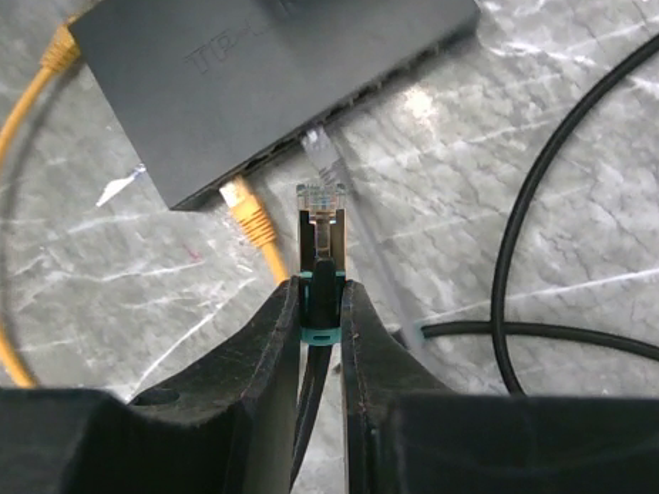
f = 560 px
Seen from the camera, which is farther off, pixel (x=227, y=13) or pixel (x=66, y=256)? pixel (x=66, y=256)
In this picture, how far from the camera is pixel (x=167, y=124)? No need to be exact. ~25cm
Let me know the depth of pixel (x=505, y=153). No need to be exact. ~25cm
what is distance of pixel (x=491, y=221) to the camera
No need to be exact. ~25cm
From the camera, how far is pixel (x=22, y=83)? No need to be exact. ~29cm
Q: distance between pixel (x=167, y=124) and pixel (x=227, y=13)? No need to be exact. ~6cm
Depth of pixel (x=315, y=285) from the viewer? No need to be exact. ~14cm
